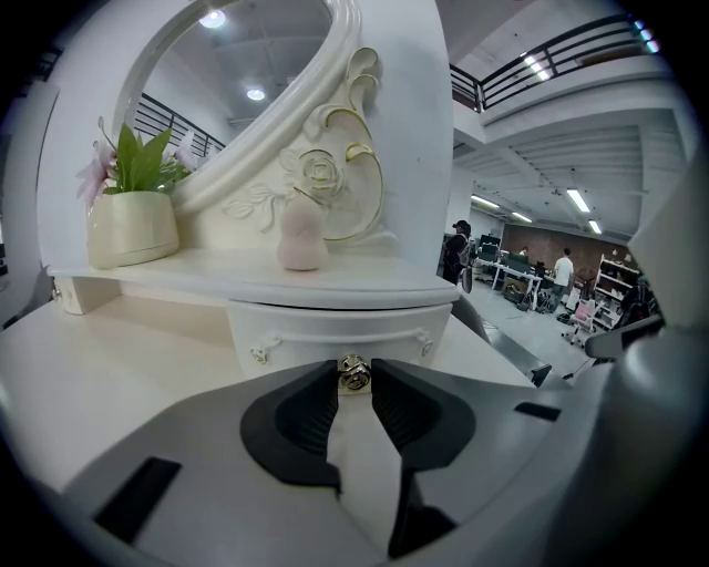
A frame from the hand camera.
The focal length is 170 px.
the pink egg-shaped sponge @ (x=300, y=238) z distance from camera: 11.9 centimeters.
dist the pink egg-shaped sponge @ (x=300, y=238) to the small curved drawer @ (x=332, y=331): 7.0 centimeters.
pixel (x=224, y=275) distance from pixel (x=490, y=155): 353.5 centimeters.
estimated 3D distance, pixel (x=429, y=383) to pixel (x=481, y=374): 14.6 centimeters.
